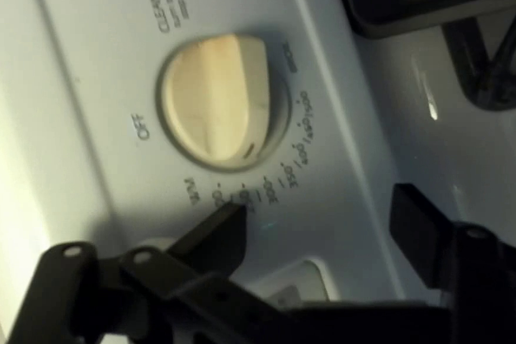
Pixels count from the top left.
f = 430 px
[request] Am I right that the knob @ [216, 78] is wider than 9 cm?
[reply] no
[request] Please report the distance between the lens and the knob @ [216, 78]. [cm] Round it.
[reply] ~15 cm
